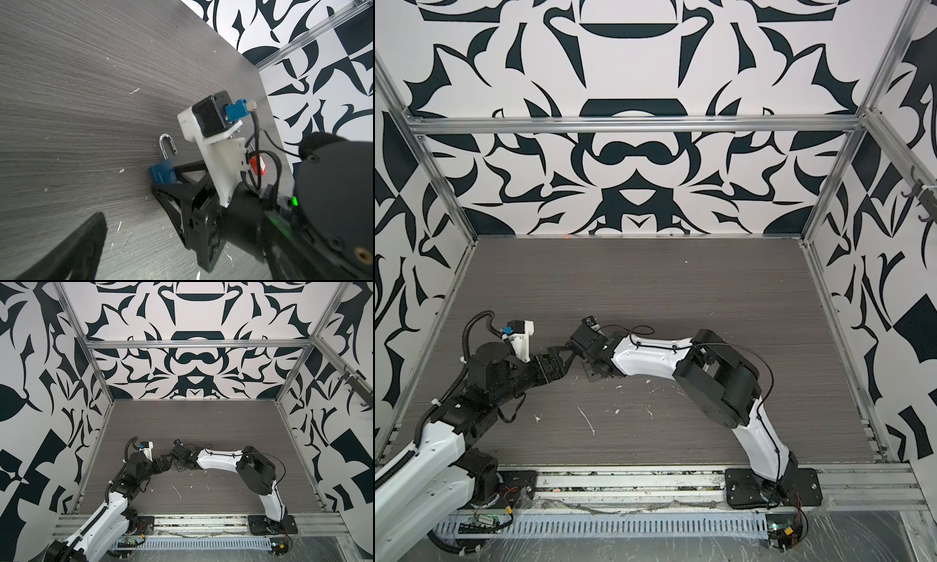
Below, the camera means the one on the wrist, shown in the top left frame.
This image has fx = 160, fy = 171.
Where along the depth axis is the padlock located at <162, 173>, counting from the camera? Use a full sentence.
Seen from the camera, the padlock located at <162, 173> lies at a depth of 220 millimeters.
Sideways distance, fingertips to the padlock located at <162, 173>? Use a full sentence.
Measured left/right from the fingertips, the padlock located at <162, 173> sits 24 millimeters to the left.
